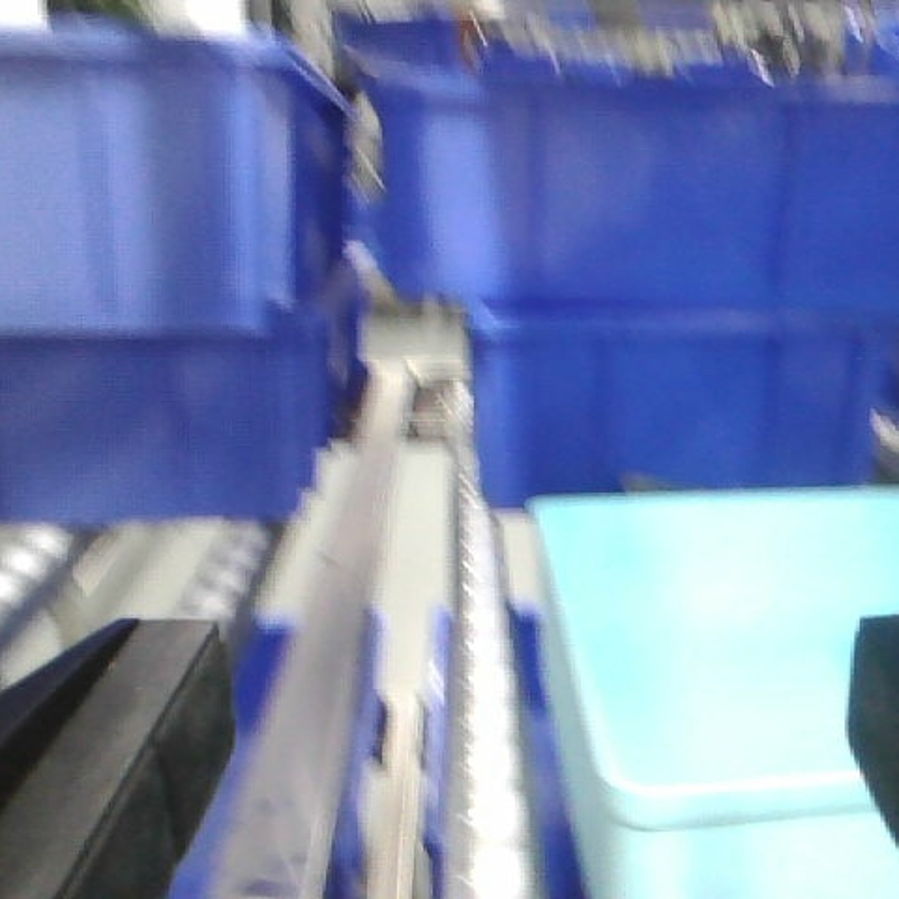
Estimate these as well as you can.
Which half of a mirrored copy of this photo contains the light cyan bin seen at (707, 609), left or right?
left
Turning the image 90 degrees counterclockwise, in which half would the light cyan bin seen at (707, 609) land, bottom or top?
top
